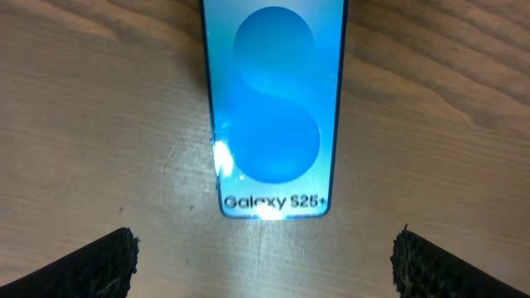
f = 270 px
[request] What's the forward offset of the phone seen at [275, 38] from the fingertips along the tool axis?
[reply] roughly 8.4 centimeters
